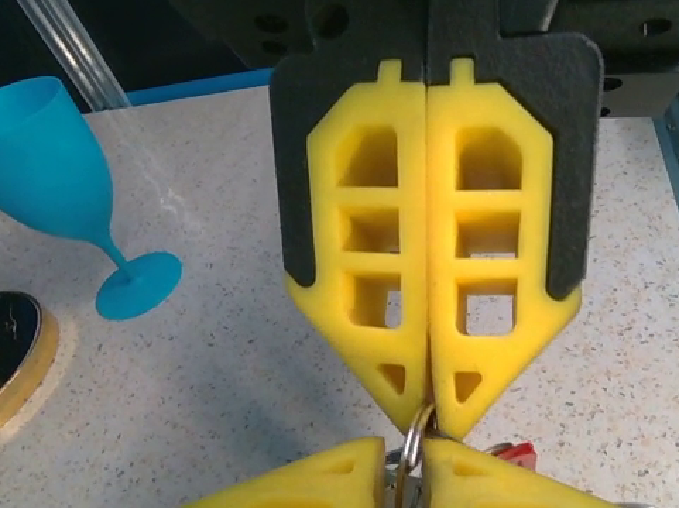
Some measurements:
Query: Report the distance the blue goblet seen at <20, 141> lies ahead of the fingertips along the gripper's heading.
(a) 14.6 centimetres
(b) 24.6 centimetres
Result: b
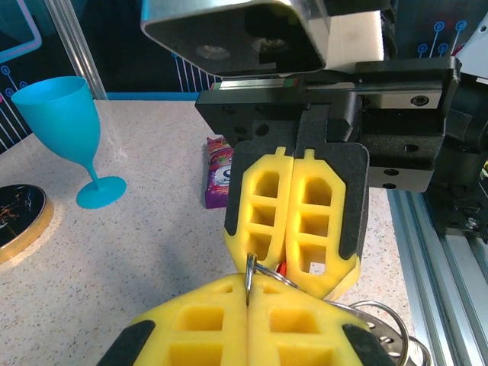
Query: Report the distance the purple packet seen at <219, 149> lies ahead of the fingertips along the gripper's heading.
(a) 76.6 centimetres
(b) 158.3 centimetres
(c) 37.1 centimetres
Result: c
